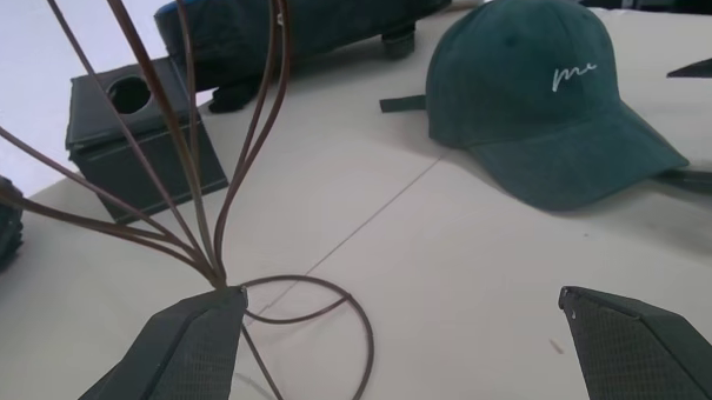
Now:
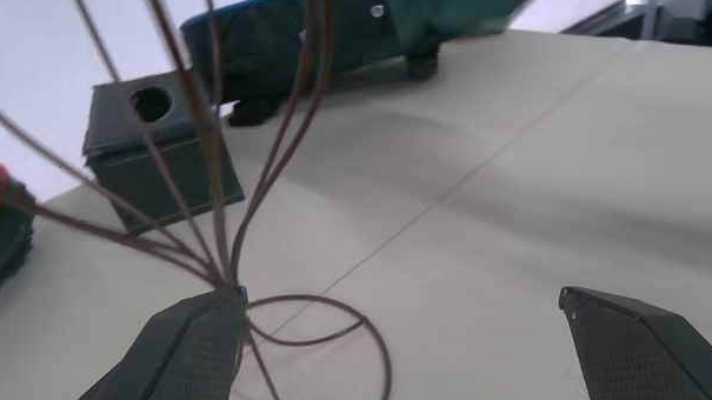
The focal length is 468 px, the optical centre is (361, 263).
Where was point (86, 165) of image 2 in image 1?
[69, 159]
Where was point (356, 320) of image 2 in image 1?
[339, 297]
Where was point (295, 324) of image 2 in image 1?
[282, 303]
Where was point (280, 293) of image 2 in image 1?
[266, 275]
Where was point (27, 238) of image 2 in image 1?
[17, 233]
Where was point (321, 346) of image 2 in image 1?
[307, 323]
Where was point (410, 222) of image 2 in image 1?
[389, 201]
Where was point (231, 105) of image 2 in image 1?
[210, 92]
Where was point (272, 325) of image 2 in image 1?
[259, 305]
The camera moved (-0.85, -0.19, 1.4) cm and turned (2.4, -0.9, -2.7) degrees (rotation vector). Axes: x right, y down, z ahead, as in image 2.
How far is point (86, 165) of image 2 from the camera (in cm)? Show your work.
In image 1: (69, 159)
Lens distortion: small
Without the rotation = (69, 159) rotated by (-2.4, 0.9, 2.7) degrees = (86, 167)
Disparity in y = 167 − 165 = 2 px, too small to triangulate
Depth by eye ≈ 40.2 cm
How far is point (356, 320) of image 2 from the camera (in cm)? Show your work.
In image 1: (339, 297)
Lens distortion: small
Without the rotation = (339, 297) rotated by (-2.4, 0.9, 2.7) degrees = (344, 316)
Disparity in x = 344 − 356 = -12 px
Pixels from centre = 344 − 361 = -17 px
Depth = (focal length × move right − pixels from centre × move ahead) / disparity = (468 × (-0.85) − (-17) × 1.4) / (-12) = (-397.8 − (-23.8)) / (-12) = -374 / (-12) = 31.2 cm
